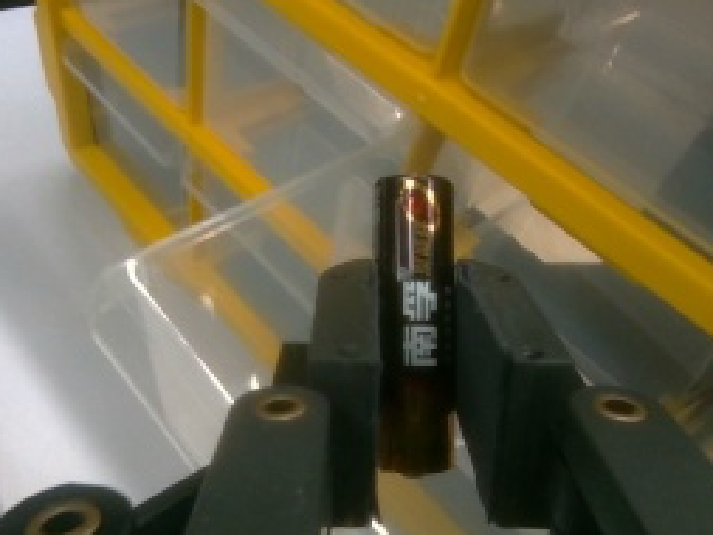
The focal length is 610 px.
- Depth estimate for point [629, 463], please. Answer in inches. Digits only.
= 2.4
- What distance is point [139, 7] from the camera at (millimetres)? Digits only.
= 288
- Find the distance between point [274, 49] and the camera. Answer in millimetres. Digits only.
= 217
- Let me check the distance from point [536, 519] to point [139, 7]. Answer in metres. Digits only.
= 0.289
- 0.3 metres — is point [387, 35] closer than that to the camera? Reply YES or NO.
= YES
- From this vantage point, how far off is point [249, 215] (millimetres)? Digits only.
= 161
